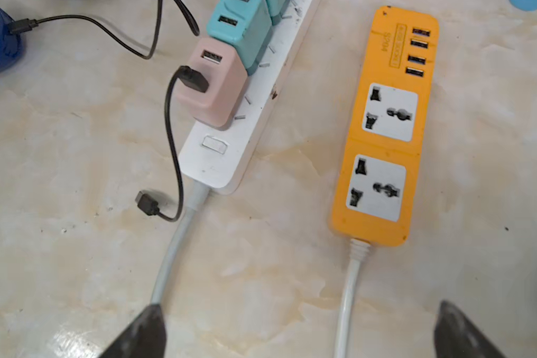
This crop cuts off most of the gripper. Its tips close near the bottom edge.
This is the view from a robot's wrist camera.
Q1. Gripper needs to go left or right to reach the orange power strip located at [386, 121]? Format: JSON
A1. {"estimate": "right"}

